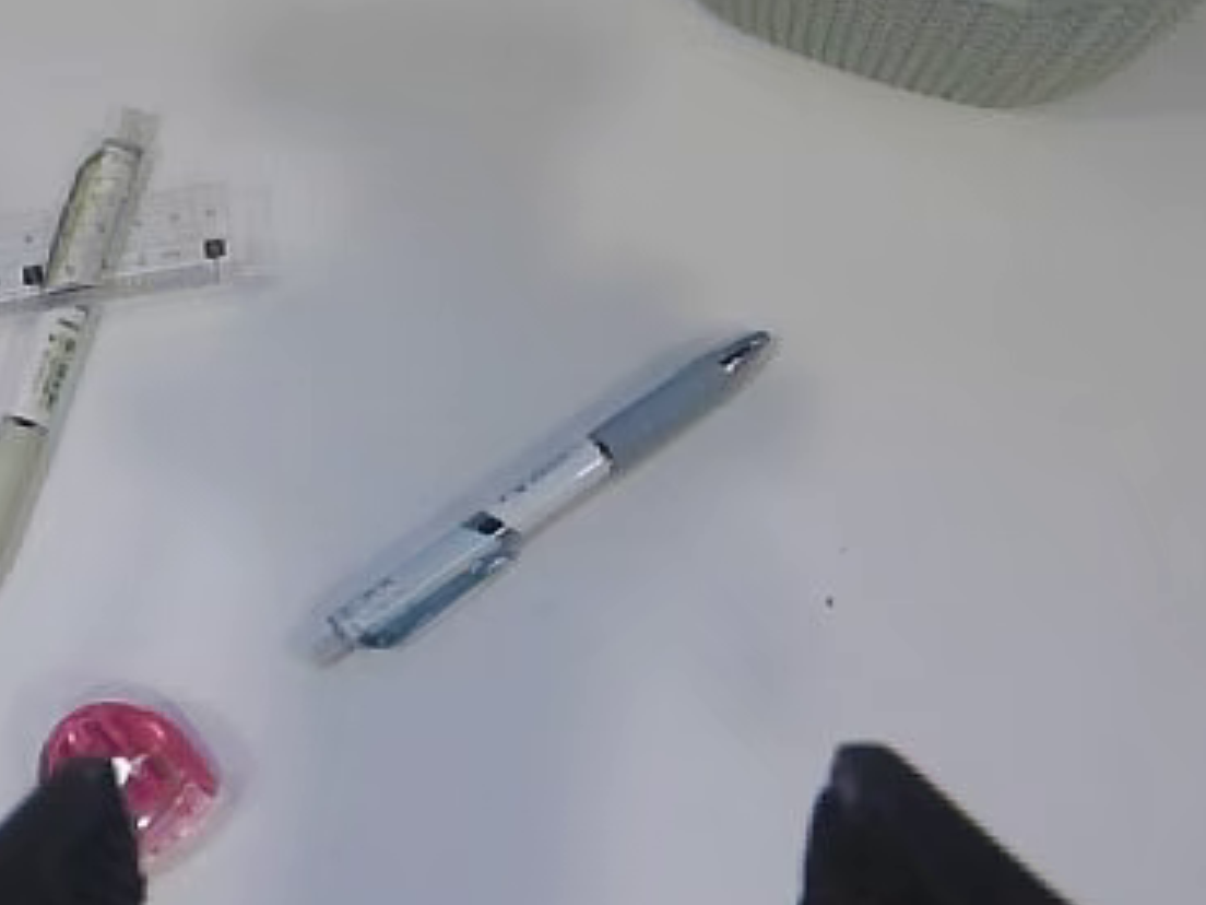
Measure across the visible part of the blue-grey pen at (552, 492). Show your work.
Actual size ~ 14.5 cm
Opposite edges: (323, 660), (768, 335)
Size in pixels = sqrt((768 - 323)**2 + (660 - 335)**2) = 551 px
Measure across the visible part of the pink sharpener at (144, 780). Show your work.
Actual size ~ 4.3 cm
Opposite edges: (72, 714), (198, 829)
Size in pixels = sqrt((198 - 72)**2 + (829 - 714)**2) = 171 px
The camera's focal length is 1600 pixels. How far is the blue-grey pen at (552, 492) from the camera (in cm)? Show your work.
Depth = focal length * actual size / size in pixels = 1600 * 14.5 / 551 = 42.1 cm
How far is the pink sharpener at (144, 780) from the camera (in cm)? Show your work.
Depth = focal length * actual size / size in pixels = 1600 * 4.3 / 171 = 40.2 cm
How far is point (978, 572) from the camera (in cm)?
41.5
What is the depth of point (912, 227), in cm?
43.9
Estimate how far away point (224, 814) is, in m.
0.411
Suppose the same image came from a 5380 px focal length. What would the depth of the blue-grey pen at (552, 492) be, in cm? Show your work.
Depth = focal length * actual size / size in pixels = 5380 * 14.5 / 551 = 141.6 cm
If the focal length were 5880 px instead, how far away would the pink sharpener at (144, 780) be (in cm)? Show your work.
Depth = focal length * actual size / size in pixels = 5880 * 4.3 / 171 = 147.9 cm
